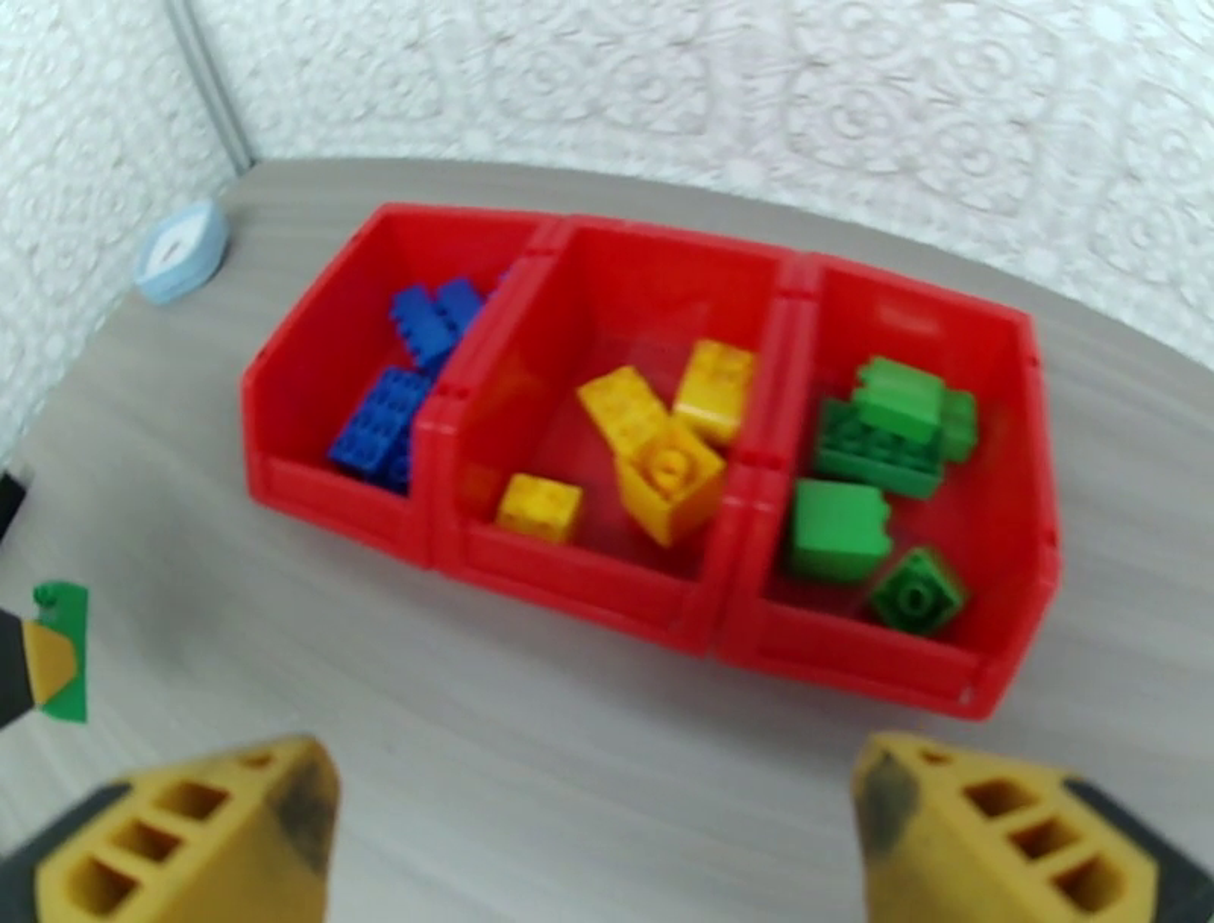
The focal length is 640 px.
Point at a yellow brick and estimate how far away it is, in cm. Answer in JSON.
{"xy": [673, 488], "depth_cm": 26.0}
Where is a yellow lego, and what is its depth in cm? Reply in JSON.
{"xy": [540, 507], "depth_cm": 27.9}
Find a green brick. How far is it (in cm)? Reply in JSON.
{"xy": [841, 542], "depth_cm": 24.2}
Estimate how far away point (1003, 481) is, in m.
0.236
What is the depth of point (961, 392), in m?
0.286
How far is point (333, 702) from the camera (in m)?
0.261
